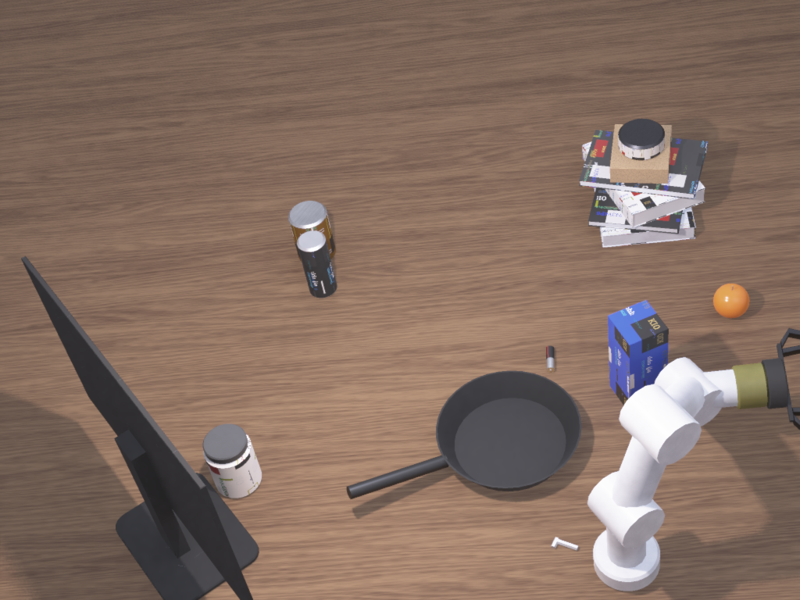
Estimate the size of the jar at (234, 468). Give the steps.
Physical size: about 12.7 cm
Opposite edges: (218, 425), (244, 496)
Size in pixels = sqrt((244 - 218)^2 + (496 - 425)^2) = 76 px
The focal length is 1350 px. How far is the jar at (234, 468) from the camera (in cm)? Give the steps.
Distance from the camera = focal length * physical size / size in pixels = 1350 * 12.7 / 76 = 225.6 cm
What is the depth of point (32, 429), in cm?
240.8
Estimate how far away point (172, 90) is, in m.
3.024
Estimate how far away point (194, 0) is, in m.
3.252
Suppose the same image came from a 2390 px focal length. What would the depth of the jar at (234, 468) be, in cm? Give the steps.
Distance from the camera = focal length * physical size / size in pixels = 2390 * 12.7 / 76 = 399.4 cm
